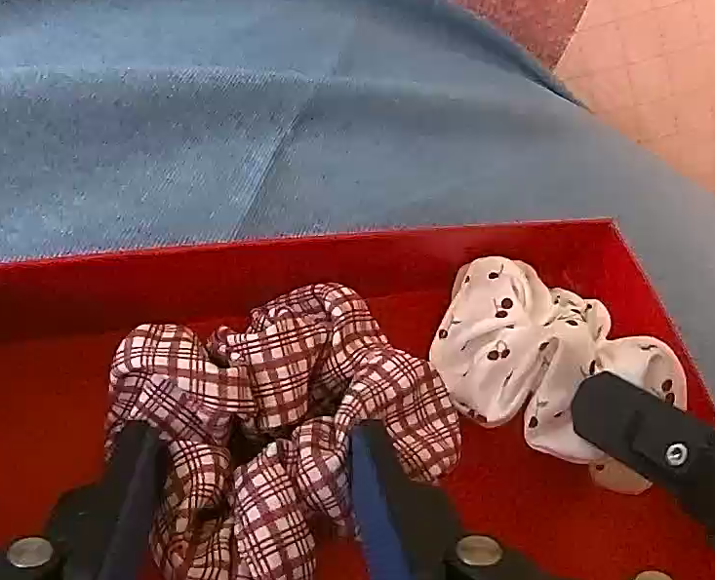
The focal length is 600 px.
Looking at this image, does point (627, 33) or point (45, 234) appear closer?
point (45, 234)

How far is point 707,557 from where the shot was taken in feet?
0.653

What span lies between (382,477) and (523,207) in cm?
20.0

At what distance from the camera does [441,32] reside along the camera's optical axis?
336mm

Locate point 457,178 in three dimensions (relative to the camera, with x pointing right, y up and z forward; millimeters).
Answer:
(45, 49, 262)

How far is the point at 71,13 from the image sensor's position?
8.03 inches

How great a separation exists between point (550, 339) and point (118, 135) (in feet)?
0.498

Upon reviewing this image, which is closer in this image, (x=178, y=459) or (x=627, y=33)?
(x=178, y=459)

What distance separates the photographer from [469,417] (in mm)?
180

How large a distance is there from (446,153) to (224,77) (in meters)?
0.105

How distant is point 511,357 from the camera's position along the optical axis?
0.554 feet

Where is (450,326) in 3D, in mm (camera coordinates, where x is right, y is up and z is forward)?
(28, -11, 182)

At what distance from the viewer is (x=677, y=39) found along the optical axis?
14.66 inches

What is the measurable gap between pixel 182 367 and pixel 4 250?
0.256 ft

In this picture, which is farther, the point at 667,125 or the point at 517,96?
the point at 667,125

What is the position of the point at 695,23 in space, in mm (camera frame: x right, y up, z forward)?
(260, 191, 364)

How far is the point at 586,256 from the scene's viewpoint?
23.7cm

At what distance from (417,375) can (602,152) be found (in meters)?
0.277

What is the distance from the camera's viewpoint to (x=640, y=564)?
0.185m

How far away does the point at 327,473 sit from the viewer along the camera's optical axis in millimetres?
116

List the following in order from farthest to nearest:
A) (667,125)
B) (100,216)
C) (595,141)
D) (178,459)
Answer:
(667,125), (595,141), (100,216), (178,459)

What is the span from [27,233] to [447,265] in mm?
131

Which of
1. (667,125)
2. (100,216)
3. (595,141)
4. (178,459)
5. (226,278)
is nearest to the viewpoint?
(178,459)
